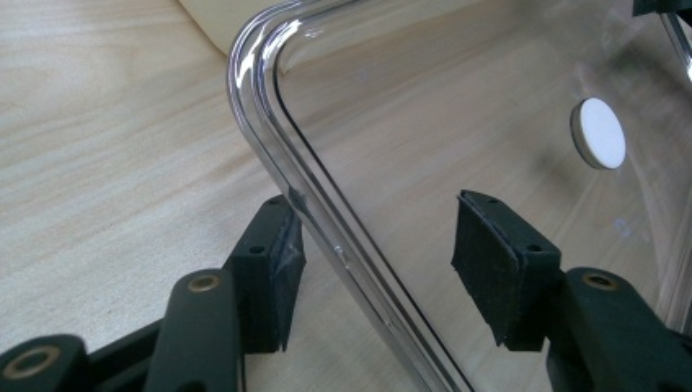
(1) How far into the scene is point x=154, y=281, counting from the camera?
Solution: From the lens, point x=154, y=281 is about 4.2 inches away.
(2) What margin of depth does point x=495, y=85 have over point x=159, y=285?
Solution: The range offset of point x=495, y=85 beyond point x=159, y=285 is 4.3 inches.
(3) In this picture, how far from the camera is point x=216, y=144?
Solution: Seen from the camera, point x=216, y=144 lies at a depth of 5.2 inches.
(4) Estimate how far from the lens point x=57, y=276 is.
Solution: The distance from the camera to point x=57, y=276 comes out to 3.9 inches.
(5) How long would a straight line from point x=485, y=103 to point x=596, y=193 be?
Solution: The distance separating point x=485, y=103 and point x=596, y=193 is roughly 3.3 inches.
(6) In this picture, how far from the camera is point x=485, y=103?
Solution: The scene depth at point x=485, y=103 is 8.0 inches.
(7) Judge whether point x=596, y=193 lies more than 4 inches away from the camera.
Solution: Yes
